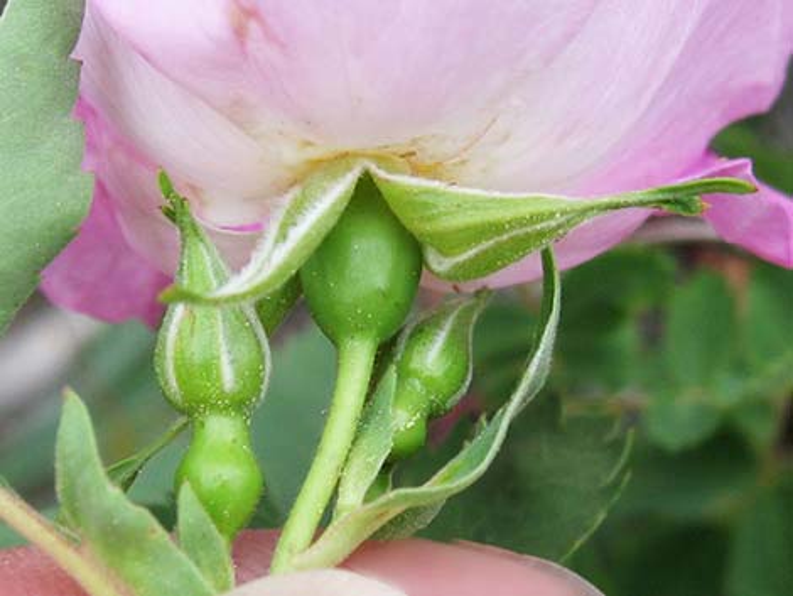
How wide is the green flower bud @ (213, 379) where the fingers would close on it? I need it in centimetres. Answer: 0.6
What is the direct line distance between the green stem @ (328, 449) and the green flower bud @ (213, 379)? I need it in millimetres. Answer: 7
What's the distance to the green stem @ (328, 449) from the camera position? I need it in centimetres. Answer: 13.3
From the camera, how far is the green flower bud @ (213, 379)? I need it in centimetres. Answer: 13.3
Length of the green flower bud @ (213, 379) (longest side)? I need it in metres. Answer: 0.020
